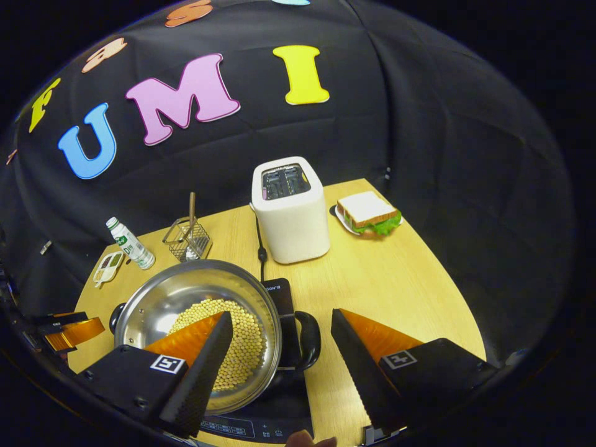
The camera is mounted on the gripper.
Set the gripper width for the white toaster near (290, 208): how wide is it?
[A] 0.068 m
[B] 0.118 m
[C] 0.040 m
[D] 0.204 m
[B] 0.118 m
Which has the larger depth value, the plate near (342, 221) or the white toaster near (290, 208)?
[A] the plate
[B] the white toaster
[A] the plate
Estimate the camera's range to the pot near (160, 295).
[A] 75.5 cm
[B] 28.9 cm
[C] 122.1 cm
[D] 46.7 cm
[B] 28.9 cm
